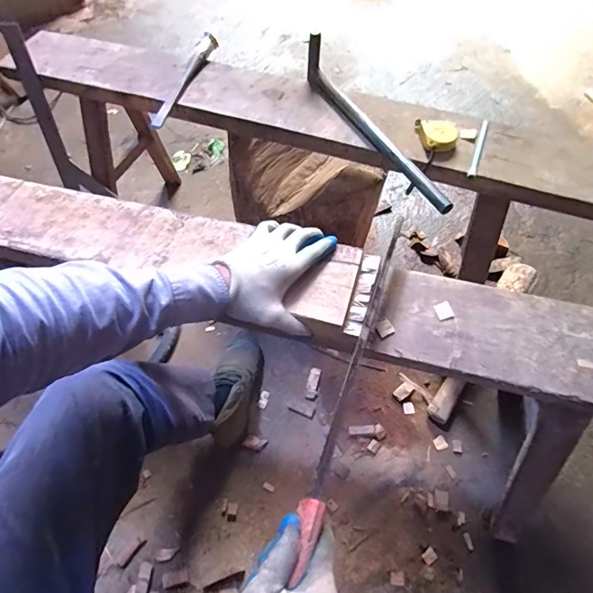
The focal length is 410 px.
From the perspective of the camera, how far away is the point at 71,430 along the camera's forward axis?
0.457 m

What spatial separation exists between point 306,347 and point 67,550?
643 mm

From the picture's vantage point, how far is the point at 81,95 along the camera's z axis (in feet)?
2.681

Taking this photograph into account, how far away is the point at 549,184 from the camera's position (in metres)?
0.630

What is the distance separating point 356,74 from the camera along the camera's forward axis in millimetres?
1631

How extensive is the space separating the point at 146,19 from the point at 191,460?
6.022 ft

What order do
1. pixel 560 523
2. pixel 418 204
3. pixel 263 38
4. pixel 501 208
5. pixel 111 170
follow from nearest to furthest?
pixel 501 208
pixel 560 523
pixel 111 170
pixel 418 204
pixel 263 38

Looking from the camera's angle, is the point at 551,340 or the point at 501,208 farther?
the point at 501,208

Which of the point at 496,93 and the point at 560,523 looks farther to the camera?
the point at 496,93

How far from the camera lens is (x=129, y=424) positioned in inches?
19.93

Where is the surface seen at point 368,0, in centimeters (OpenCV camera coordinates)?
(36.0, -147.2, 203.9)

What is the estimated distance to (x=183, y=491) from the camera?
0.868m

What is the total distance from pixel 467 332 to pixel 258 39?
1798mm

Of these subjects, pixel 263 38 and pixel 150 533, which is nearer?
pixel 150 533

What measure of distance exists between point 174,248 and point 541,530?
0.837 meters

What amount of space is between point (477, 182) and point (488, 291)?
8.42 inches

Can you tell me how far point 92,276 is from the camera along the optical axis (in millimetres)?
370

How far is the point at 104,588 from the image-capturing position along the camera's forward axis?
2.555ft

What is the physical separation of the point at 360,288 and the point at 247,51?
1.613 m

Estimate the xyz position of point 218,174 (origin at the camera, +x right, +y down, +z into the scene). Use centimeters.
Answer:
(-24.9, -39.2, 131.4)

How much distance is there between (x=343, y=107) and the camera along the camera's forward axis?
2.377 feet

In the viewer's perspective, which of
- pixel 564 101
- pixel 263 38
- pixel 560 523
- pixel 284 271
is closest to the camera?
pixel 284 271

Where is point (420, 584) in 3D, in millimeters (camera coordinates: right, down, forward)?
(231, 536, 764)
